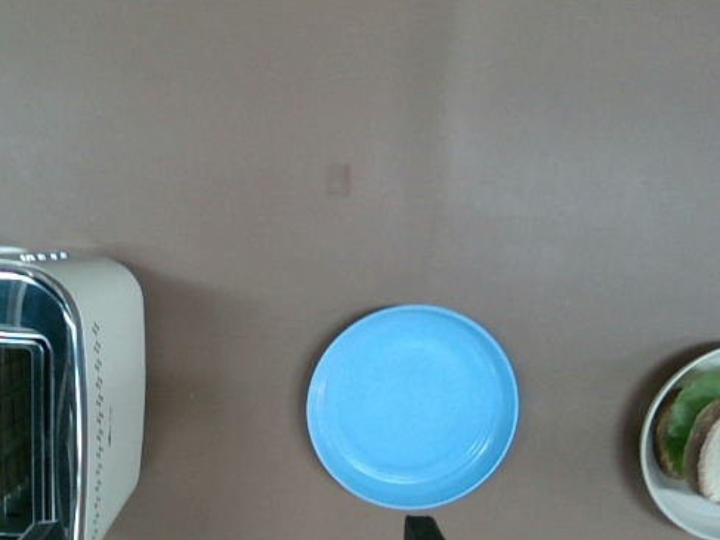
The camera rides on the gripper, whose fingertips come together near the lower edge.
### how far till the fingertips are even with the toaster @ [5, 413]
Roughly 25.4 cm.

### Tell me the gap between the fingertips and the blue plate @ [411, 404].
Roughly 41.6 cm.

### How far do the fingertips need to slide left or right to match up with the toaster @ [5, 413]?
Left: 19.0 cm.

